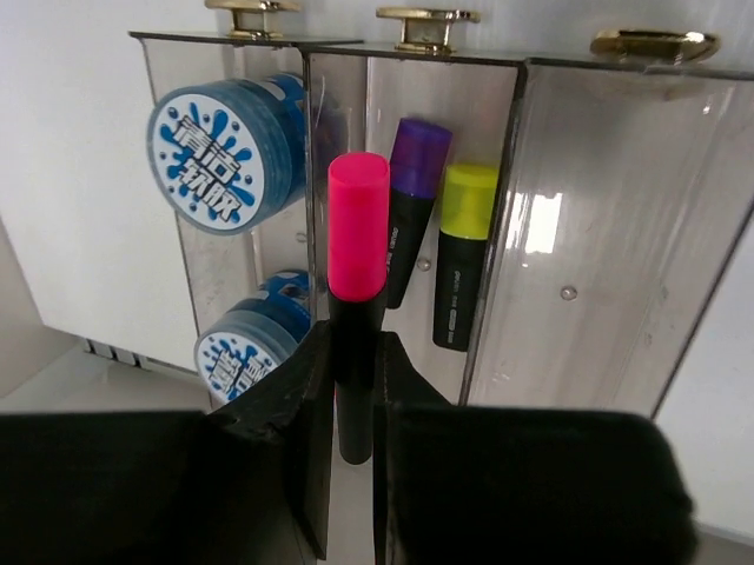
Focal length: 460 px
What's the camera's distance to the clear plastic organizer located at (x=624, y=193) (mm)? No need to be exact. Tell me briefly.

Looks like 210 millimeters.

